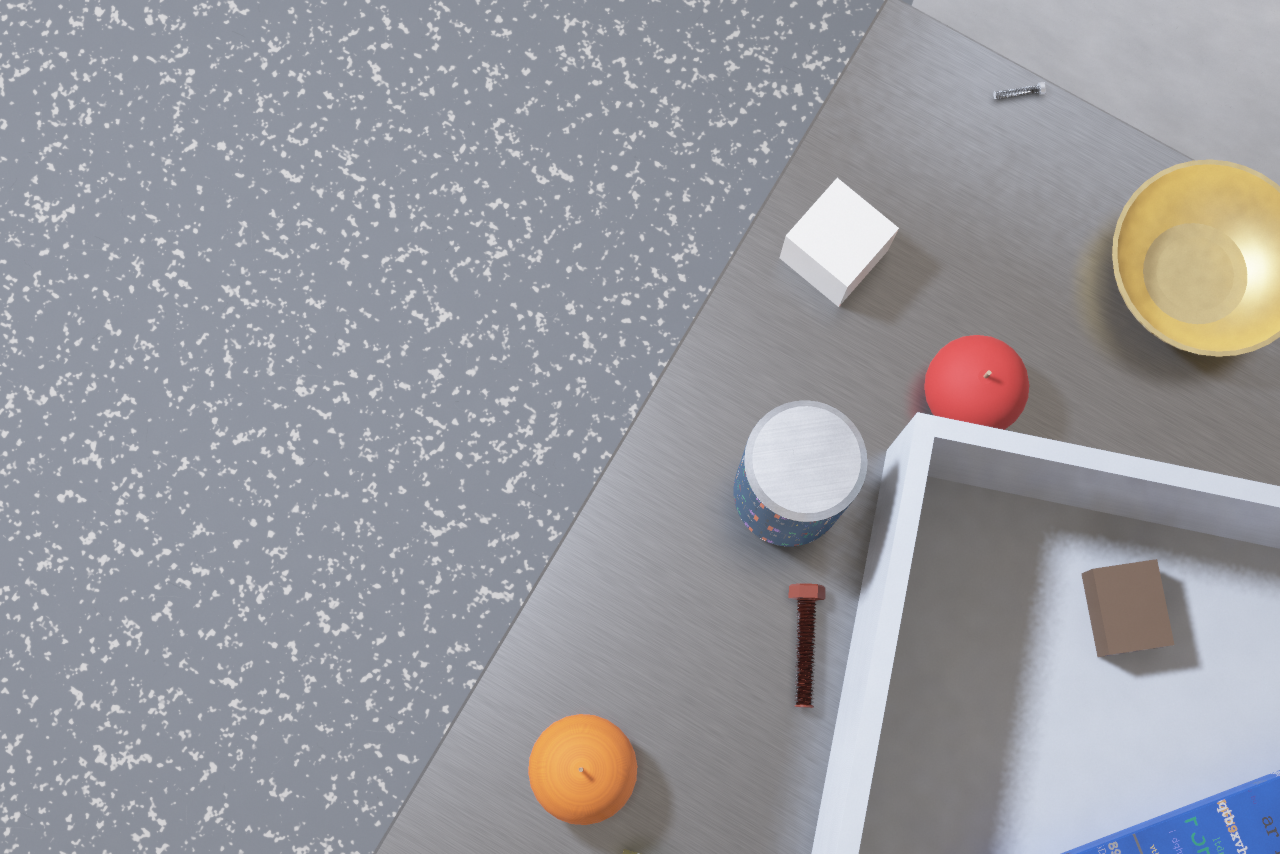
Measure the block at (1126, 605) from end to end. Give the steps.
Physical size: about 5.0 cm
Endpoints: (1119, 565), (1135, 651)
Apparent size = sqrt((1135 - 1119)^2 + (651 - 565)^2) = 87 px
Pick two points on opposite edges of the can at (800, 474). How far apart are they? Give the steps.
Physical size: about 6.4 cm
Endpoints: (745, 447), (852, 500)
Apparent size = sqrt((852 - 745)^2 + (500 - 447)^2) = 119 px
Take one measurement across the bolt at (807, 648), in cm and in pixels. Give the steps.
Physical size: about 7.1 cm
Endpoints: (807, 584), (807, 707)
Apparent size = 707 - 584 = 123 px
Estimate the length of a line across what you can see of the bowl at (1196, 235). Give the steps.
Physical size: about 11.6 cm
Endpoints: (1196, 160), (1196, 353)
Apparent size = 353 - 160 = 193 px
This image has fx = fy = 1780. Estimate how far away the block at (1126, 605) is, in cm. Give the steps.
Distance from the camera = focal length * physical size / apparent size = 1780 * 5.0 / 87 = 102.3 cm
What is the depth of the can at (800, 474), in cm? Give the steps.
Distance from the camera = focal length * physical size / apparent size = 1780 * 6.4 / 119 = 95.7 cm
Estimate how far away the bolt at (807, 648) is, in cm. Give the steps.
Distance from the camera = focal length * physical size / apparent size = 1780 * 7.1 / 123 = 102.7 cm
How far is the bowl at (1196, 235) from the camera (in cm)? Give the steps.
Distance from the camera = focal length * physical size / apparent size = 1780 * 11.6 / 193 = 107.0 cm
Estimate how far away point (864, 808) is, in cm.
91.7
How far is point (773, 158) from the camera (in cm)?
181.8
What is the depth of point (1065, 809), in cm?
103.1
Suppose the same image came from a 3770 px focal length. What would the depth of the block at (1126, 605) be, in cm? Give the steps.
Distance from the camera = focal length * physical size / apparent size = 3770 * 5.0 / 87 = 216.7 cm
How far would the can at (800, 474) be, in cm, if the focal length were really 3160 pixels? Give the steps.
Distance from the camera = focal length * physical size / apparent size = 3160 * 6.4 / 119 = 169.9 cm
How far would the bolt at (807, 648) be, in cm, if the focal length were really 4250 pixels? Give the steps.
Distance from the camera = focal length * physical size / apparent size = 4250 * 7.1 / 123 = 245.3 cm
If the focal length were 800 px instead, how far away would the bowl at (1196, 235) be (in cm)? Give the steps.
Distance from the camera = focal length * physical size / apparent size = 800 * 11.6 / 193 = 48.1 cm
